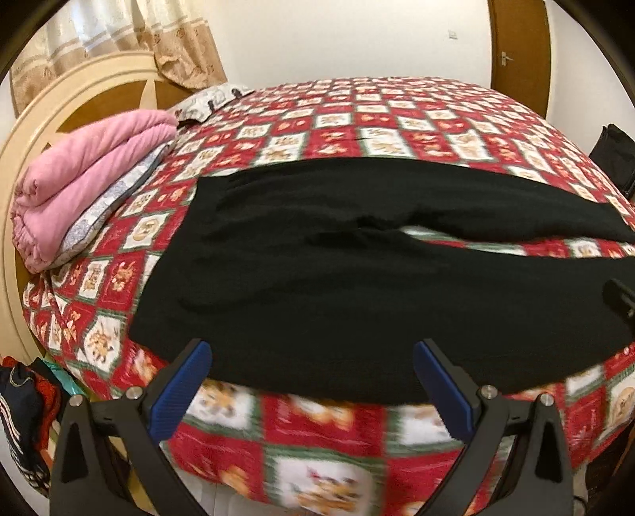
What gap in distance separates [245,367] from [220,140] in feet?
1.855

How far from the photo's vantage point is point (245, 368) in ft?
0.585

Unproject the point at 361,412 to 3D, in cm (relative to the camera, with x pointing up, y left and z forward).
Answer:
(-10.2, -3.7, 15.3)

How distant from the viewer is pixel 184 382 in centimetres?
8.0

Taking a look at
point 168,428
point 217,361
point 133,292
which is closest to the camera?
point 168,428

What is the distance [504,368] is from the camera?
136 millimetres

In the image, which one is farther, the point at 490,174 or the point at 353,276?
the point at 490,174

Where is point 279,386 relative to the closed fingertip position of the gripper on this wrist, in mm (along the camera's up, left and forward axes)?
(-51, 23, 37)

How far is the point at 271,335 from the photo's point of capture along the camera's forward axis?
0.190 metres

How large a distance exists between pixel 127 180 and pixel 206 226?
38.8 centimetres

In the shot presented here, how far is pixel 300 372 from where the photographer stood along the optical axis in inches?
6.72

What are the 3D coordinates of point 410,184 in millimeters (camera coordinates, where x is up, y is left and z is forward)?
(109, -126, 274)

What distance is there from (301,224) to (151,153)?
22.64 inches

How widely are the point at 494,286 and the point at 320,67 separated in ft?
6.884

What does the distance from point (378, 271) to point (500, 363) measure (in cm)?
13.5

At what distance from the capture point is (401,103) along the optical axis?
567 millimetres

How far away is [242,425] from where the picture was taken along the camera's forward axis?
16.1 cm

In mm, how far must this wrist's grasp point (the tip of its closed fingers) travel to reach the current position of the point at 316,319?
62

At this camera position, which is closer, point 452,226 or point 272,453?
point 272,453

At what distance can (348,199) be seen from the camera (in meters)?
0.263

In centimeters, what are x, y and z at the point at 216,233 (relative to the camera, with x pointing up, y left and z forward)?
(4.4, 11.0, 26.8)

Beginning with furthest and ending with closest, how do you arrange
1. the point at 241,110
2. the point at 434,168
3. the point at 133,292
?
the point at 241,110
the point at 434,168
the point at 133,292

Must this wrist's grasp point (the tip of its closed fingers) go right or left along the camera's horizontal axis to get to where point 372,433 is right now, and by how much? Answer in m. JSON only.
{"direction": "right", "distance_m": 0.045}

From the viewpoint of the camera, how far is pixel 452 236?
223 mm

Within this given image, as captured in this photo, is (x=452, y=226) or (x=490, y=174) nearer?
(x=452, y=226)

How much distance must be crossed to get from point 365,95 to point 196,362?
86.2 cm

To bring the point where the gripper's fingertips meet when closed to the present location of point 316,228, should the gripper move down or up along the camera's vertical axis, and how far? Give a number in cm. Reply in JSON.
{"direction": "up", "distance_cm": 7.7}
